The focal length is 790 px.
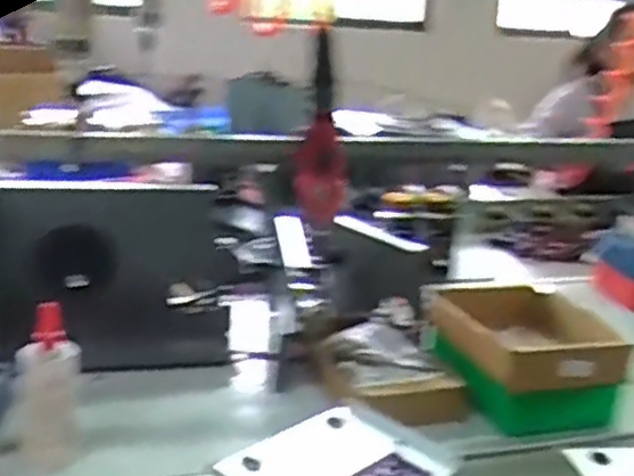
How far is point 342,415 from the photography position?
82.9 centimetres

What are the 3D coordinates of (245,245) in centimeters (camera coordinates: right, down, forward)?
(-13.0, 1.3, 142.8)

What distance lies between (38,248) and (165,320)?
0.668ft

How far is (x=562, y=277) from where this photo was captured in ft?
5.94

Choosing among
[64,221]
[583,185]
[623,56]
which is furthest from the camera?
[583,185]

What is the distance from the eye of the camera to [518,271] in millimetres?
1892

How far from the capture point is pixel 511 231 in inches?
71.95

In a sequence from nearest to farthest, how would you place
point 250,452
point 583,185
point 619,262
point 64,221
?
point 250,452 < point 64,221 < point 619,262 < point 583,185

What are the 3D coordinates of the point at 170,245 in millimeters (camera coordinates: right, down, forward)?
(-205, 10, 1095)

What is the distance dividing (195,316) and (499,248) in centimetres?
98.2

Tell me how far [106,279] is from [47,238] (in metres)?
0.10

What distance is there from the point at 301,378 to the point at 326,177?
400mm

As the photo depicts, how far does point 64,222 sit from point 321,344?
1.262ft

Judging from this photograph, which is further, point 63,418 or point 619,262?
point 619,262

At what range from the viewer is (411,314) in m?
1.13

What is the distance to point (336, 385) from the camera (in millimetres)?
1011

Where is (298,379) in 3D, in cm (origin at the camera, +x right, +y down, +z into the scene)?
(-2.4, 18.7, 104.4)

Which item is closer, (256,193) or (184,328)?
(184,328)

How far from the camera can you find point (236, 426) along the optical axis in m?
0.99

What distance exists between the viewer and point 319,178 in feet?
2.43

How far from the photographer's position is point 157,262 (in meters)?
1.10

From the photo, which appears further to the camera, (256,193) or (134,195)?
(256,193)

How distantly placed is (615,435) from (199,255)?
1.894 feet
